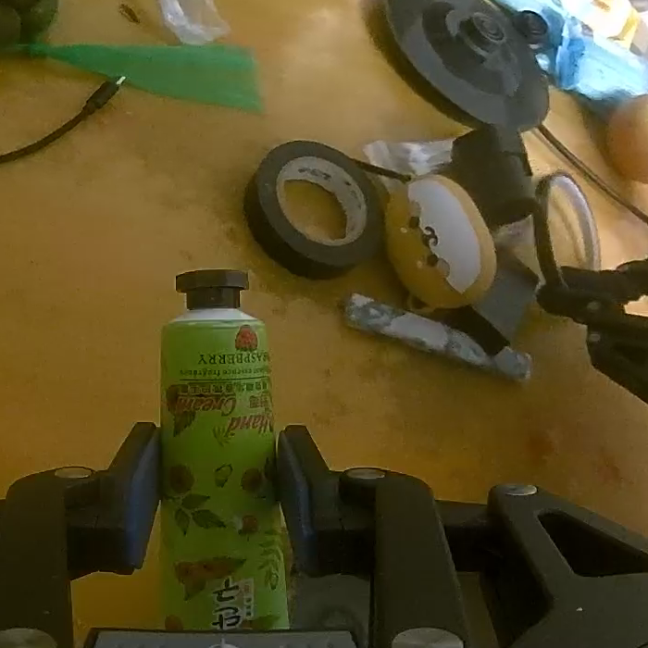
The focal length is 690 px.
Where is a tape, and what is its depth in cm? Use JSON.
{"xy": [317, 257], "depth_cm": 33.0}
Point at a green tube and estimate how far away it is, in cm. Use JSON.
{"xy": [219, 513], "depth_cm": 12.9}
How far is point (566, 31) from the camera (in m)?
0.499
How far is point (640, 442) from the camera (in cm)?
38.5
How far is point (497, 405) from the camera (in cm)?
35.4
